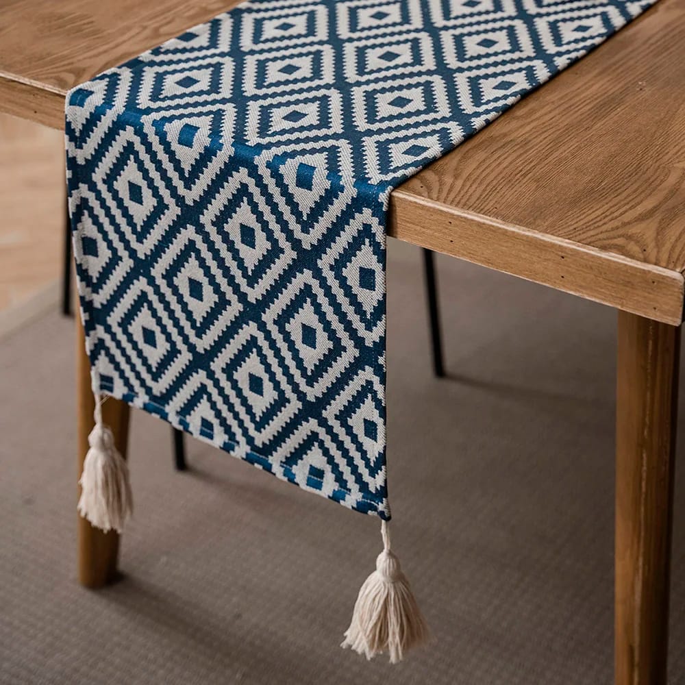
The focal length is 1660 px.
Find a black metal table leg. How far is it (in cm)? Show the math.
Pixel: (433, 312)
Endpoints: (425, 248), (440, 377)
Size in pixels = √((440 − 425)² + (377 − 248)²) = 130 px
Physical size ≈ 17.1 cm
Depth = focal length × physical size ÷ size in pixels = 1660 × 17.1 ÷ 130 = 218.4 cm
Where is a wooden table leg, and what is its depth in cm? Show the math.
Pixel: (116, 419)
Endpoints: (79, 316), (100, 586)
Size in pixels = √((100 − 79)² + (586 − 316)²) = 271 px
Physical size ≈ 30.5 cm
Depth = focal length × physical size ÷ size in pixels = 1660 × 30.5 ÷ 271 = 186.8 cm
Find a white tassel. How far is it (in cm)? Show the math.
Pixel: (386, 611)
Endpoints: (386, 523), (390, 662)
Size in pixels = √((390 − 386)² + (662 − 523)²) = 139 px
Physical size ≈ 13.4 cm
Depth = focal length × physical size ÷ size in pixels = 1660 × 13.4 ÷ 139 = 160.0 cm
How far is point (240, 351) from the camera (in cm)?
161.3
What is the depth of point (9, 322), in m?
2.423
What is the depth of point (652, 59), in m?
1.645
